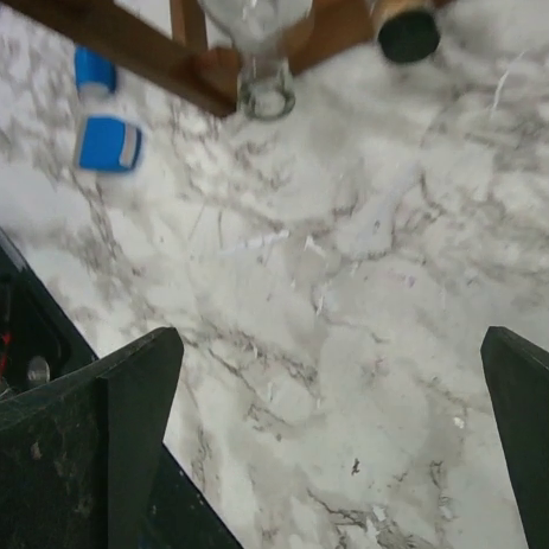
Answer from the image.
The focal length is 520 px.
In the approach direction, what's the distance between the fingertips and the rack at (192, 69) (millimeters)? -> It's 222 millimeters.
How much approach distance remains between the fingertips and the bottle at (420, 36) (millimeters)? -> The bottle at (420, 36) is 154 millimeters ahead.
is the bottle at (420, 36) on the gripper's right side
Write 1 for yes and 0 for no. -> 1
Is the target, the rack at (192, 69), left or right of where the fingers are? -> The rack at (192, 69)? left.
